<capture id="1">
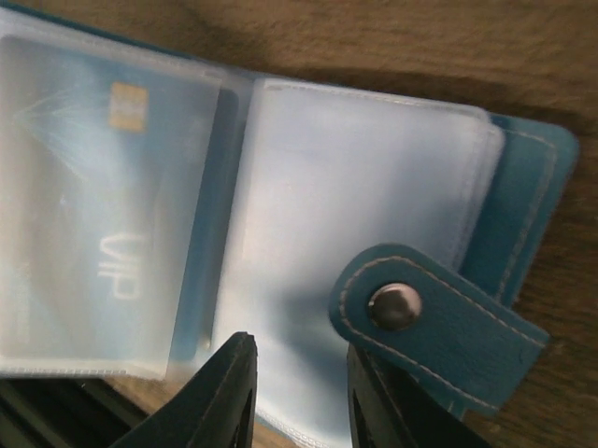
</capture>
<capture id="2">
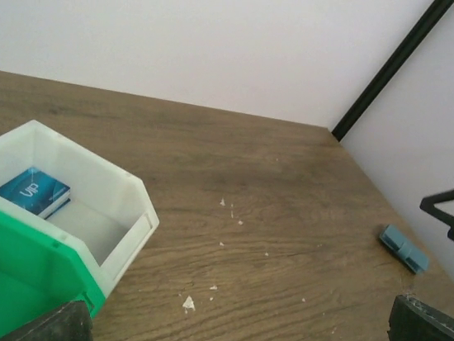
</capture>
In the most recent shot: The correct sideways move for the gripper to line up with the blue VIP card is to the left.
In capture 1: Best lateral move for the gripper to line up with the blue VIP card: left.
